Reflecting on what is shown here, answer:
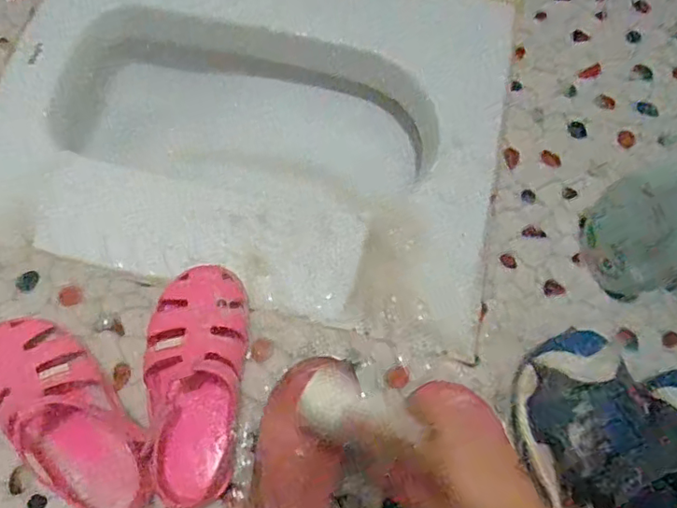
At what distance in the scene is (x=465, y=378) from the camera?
1.628ft

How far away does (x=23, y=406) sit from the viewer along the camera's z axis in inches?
17.00

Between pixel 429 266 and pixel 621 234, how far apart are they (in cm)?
16.9

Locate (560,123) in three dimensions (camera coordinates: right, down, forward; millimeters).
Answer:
(226, -132, 603)

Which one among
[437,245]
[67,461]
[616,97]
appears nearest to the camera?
[67,461]

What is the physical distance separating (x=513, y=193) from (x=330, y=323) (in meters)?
0.22

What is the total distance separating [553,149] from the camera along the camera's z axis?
0.59m

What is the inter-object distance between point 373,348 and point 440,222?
0.14 m

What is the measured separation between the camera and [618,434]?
0.45 metres

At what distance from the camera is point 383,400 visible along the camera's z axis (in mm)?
482

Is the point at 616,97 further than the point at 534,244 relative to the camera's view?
Yes

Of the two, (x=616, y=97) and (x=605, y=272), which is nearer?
(x=605, y=272)

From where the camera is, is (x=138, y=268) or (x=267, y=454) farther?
(x=138, y=268)

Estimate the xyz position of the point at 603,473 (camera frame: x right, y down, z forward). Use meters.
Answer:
(0.194, 0.162, 0.430)

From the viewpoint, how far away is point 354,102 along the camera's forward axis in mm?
641

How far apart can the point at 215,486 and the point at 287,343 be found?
130 millimetres

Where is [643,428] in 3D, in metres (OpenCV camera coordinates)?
(0.233, 0.134, 0.451)

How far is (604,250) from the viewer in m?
0.53

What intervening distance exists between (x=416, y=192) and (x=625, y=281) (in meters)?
0.20

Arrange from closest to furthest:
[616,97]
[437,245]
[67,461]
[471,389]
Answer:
[67,461], [471,389], [437,245], [616,97]

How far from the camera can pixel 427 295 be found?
20.67 inches

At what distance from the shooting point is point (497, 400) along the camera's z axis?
49.0 cm

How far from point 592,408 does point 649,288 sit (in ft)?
0.45
